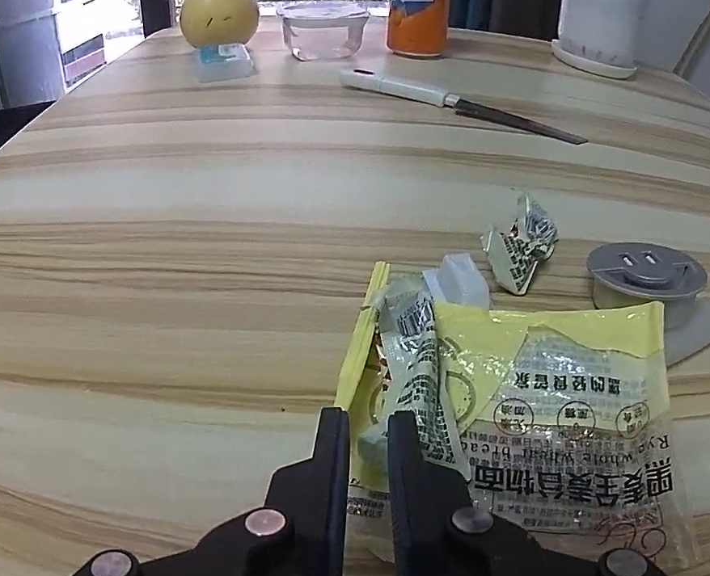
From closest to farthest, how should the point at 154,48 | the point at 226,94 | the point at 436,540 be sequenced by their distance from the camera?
the point at 436,540
the point at 226,94
the point at 154,48

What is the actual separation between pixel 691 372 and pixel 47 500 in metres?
0.246

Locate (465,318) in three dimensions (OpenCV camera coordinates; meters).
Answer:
(0.039, 0.011, 0.171)

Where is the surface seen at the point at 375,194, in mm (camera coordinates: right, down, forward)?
(11, -50, 264)

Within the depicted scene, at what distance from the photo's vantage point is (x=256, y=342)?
18.2 cm

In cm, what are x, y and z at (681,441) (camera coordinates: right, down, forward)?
(11.9, 5.5, 14.8)

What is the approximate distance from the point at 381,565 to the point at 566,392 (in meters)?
0.079

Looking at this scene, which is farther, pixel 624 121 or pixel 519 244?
pixel 624 121

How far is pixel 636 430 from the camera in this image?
0.453ft

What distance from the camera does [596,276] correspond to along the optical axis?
187 millimetres

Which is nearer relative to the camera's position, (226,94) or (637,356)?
(637,356)

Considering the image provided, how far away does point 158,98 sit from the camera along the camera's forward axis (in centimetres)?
38.4

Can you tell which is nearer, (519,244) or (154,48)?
(519,244)

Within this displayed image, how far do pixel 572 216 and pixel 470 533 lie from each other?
8.88 inches

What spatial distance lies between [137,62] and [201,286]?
409mm

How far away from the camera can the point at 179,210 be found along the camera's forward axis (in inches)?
9.77

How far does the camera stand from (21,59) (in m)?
1.540

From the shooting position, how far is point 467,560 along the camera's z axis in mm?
70

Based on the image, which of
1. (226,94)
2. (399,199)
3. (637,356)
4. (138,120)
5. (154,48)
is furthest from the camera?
(154,48)

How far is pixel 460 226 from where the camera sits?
243 mm

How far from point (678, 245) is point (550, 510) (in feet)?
0.645

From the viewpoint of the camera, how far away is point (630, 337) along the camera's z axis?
15.8 cm

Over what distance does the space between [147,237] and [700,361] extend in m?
0.263
